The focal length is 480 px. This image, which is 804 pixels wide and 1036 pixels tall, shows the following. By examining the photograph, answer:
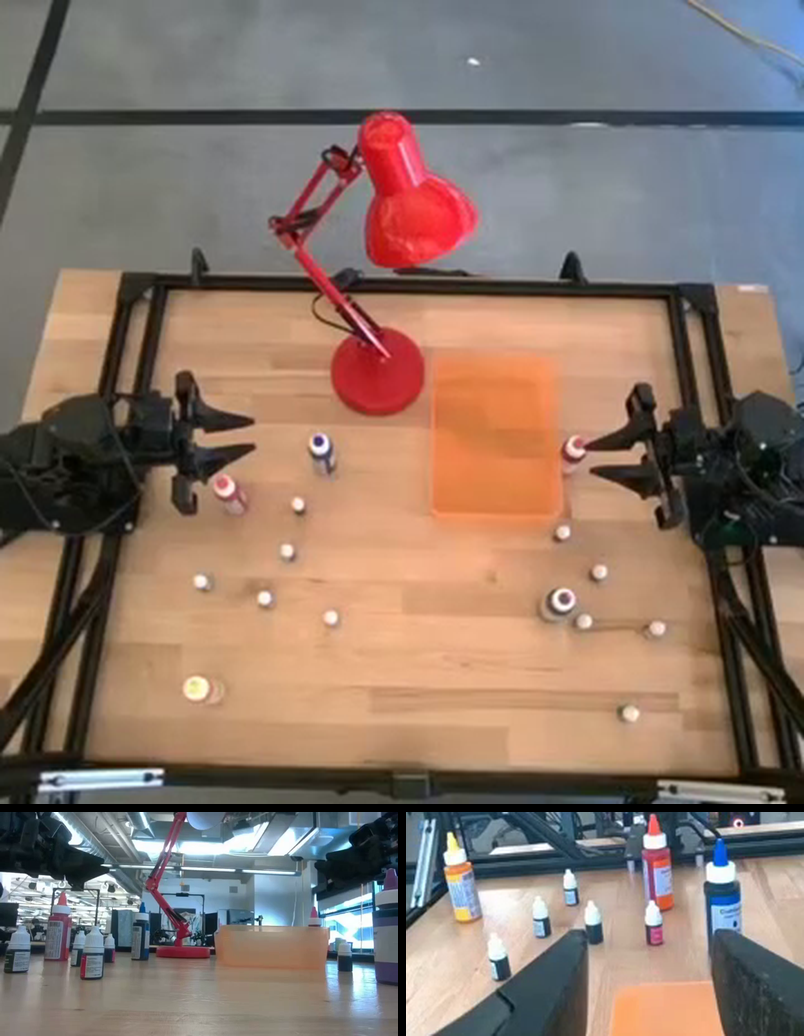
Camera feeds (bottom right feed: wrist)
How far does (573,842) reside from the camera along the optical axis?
30.19 inches

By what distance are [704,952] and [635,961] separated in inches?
2.82

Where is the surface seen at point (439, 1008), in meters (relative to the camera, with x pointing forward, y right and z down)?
(0.462, -0.154, 0.078)

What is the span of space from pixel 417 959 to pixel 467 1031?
53.0 cm

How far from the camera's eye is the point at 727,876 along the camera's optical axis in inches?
17.36

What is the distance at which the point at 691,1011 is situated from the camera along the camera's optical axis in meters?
0.33

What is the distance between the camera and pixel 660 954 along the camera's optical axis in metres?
0.51

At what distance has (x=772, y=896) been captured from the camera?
23.40 inches

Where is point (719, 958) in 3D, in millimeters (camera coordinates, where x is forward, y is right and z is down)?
(108, 25, 7)

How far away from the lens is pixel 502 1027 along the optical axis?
66mm

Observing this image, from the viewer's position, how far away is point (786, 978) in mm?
80

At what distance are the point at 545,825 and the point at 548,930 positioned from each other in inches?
9.81

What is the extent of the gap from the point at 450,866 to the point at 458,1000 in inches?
7.87

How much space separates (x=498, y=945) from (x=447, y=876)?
0.17 meters

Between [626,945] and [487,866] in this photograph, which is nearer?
[626,945]

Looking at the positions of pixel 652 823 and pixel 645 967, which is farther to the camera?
pixel 652 823

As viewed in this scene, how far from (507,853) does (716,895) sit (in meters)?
0.46

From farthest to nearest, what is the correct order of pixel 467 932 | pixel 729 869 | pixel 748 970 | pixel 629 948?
1. pixel 467 932
2. pixel 629 948
3. pixel 729 869
4. pixel 748 970

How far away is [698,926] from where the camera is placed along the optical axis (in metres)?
0.55

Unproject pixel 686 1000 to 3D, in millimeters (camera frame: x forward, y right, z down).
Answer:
(330, 55, 50)

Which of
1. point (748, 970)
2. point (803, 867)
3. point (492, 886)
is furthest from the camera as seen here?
point (492, 886)

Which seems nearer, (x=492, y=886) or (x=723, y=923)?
(x=723, y=923)

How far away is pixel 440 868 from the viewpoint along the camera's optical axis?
755 millimetres
